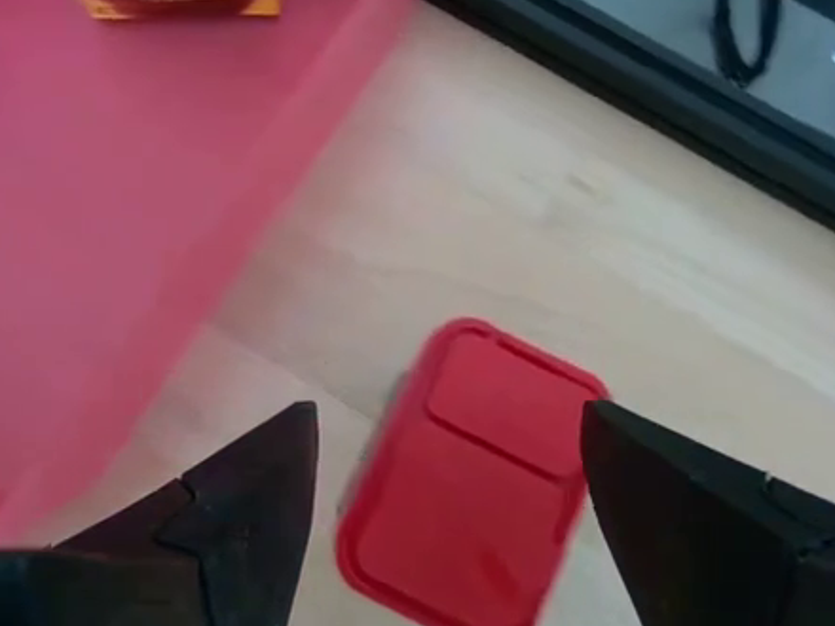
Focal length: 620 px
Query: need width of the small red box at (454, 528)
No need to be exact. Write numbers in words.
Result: five centimetres
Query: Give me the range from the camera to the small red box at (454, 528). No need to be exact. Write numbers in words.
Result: thirteen centimetres
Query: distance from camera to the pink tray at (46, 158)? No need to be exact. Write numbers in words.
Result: twenty-three centimetres
